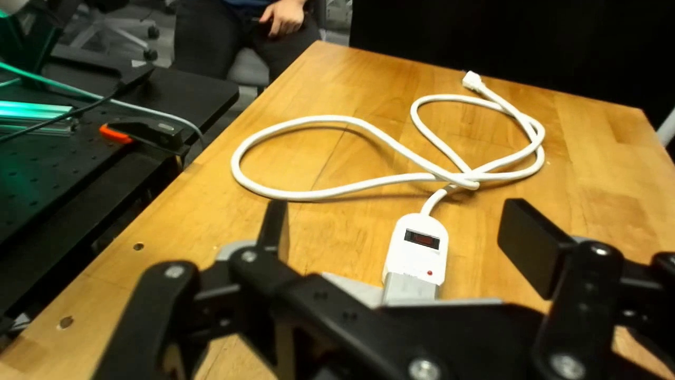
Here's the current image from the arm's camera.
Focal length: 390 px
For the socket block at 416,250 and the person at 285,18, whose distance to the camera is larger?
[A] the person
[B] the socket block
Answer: [A] the person
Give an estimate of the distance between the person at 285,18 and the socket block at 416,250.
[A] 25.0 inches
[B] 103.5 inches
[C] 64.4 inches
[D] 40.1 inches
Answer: [D] 40.1 inches
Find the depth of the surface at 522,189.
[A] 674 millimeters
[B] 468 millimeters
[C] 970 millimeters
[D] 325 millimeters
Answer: [B] 468 millimeters
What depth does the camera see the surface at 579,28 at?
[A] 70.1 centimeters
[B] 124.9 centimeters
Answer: [A] 70.1 centimeters
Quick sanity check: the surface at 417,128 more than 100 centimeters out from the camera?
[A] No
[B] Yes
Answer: [A] No
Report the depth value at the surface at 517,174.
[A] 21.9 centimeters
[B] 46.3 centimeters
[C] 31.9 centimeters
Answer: [B] 46.3 centimeters
